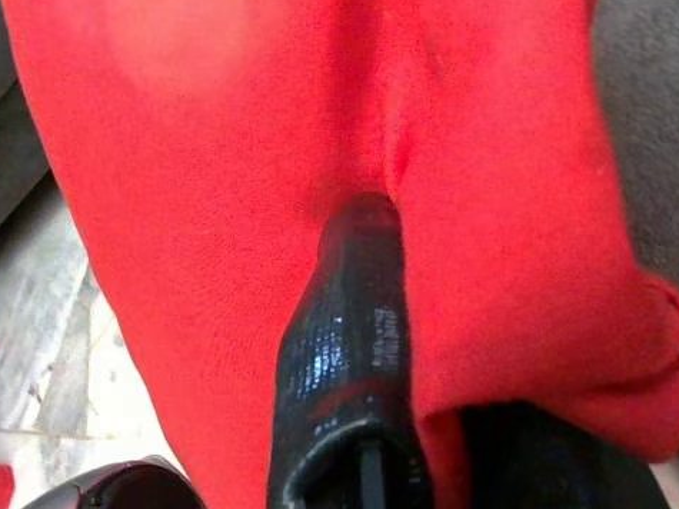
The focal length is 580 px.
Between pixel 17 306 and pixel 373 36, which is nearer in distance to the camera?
pixel 373 36

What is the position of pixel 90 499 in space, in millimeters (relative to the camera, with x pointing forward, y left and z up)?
(309, 132, -130)

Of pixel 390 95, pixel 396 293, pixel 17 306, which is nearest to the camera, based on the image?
pixel 396 293

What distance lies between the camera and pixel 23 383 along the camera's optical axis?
1029mm

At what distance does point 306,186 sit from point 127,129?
0.050 m

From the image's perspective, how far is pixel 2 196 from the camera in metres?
0.953

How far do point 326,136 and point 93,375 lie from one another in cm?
96.0

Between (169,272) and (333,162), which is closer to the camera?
(333,162)

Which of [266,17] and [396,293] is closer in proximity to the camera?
[396,293]

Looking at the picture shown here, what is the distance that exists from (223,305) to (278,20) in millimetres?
52

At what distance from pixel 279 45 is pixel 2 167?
98.1 centimetres

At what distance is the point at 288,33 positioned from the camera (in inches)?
3.65

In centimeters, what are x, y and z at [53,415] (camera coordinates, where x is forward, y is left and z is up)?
(96.2, 47.3, -26.6)

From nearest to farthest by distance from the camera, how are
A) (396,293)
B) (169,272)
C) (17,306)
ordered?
(396,293) → (169,272) → (17,306)

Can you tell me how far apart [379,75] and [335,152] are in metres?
0.014

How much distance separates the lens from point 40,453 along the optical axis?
94.4cm

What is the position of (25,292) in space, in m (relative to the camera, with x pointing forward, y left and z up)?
(1.101, 0.595, -0.072)

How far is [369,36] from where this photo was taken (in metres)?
0.088

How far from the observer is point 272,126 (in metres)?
0.098

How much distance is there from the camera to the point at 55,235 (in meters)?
1.052

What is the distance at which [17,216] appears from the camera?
0.999 m

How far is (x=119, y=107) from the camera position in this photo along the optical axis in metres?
0.126

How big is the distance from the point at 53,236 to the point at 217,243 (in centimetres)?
106.2
